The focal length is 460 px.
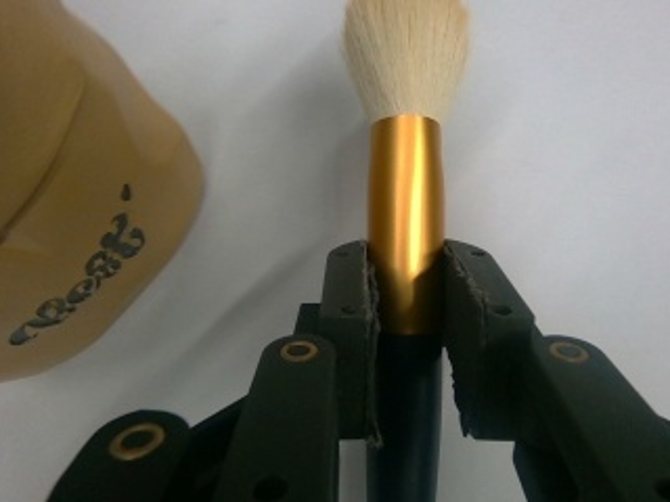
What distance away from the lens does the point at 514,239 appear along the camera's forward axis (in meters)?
0.129

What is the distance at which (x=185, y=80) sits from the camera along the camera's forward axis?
14.4 centimetres

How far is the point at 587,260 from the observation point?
0.415ft

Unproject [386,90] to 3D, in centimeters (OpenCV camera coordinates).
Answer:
(1.1, -3.3, 9.3)

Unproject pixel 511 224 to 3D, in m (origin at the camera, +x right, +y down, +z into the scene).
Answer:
(0.052, -0.008, 0.130)

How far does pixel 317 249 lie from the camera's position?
0.132 meters

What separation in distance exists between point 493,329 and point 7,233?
7.8 cm

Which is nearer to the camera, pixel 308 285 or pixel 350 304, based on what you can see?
pixel 350 304

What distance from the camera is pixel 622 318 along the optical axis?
0.123 metres

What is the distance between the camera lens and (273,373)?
0.066 m

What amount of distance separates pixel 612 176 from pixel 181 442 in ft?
0.437

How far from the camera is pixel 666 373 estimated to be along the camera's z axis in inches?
4.73

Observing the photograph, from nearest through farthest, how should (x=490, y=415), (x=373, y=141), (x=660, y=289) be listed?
(x=490, y=415) → (x=373, y=141) → (x=660, y=289)

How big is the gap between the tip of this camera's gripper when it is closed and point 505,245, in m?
0.037

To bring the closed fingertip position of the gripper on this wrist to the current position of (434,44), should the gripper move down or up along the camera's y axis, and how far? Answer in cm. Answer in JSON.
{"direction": "up", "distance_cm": 4.9}

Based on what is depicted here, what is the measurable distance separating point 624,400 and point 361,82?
7.5 centimetres

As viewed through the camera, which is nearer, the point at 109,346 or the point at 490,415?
the point at 490,415

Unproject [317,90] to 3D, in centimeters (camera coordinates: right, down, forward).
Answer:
(-0.5, -4.9, 14.1)

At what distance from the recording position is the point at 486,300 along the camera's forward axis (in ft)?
0.241

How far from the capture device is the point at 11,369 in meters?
0.105

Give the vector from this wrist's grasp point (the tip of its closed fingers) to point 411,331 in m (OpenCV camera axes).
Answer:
(-0.003, 0.008, -0.025)

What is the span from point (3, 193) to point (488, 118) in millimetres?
120

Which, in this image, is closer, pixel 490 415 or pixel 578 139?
pixel 490 415

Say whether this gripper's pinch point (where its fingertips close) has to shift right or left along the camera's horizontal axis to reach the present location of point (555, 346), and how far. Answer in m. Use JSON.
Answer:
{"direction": "right", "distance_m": 0.017}

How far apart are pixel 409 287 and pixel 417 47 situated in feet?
0.157

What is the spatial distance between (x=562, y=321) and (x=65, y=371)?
0.457ft

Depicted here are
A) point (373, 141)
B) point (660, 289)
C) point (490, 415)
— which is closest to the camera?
point (490, 415)
